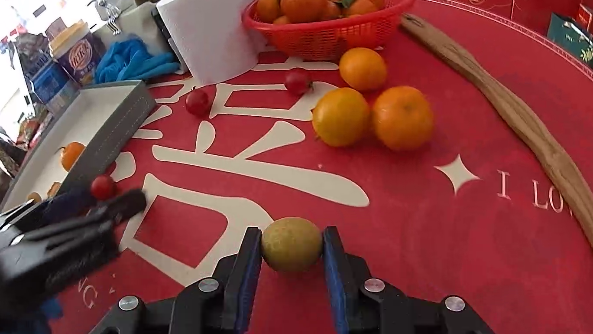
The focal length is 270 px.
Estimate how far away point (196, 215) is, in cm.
16.3
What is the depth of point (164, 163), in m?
0.203
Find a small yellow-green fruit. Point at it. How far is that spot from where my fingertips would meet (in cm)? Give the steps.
Where the fingertips would meet: at (293, 239), depth ≈ 12.9 cm
Small yellow-green fruit: at (291, 244), depth ≈ 10.4 cm
Ahead = object depth − fingertip depth = 10.4 − 12.9 = -2.5 cm
Right of the fingertips ≈ -0.1 cm
Down from the fingertips ≈ -0.5 cm
Straight-line distance = √(ahead² + right² + down²) = √((-2.5)² + (-0.1)² + (-0.5)²) = 2.6 cm
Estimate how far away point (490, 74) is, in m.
0.177
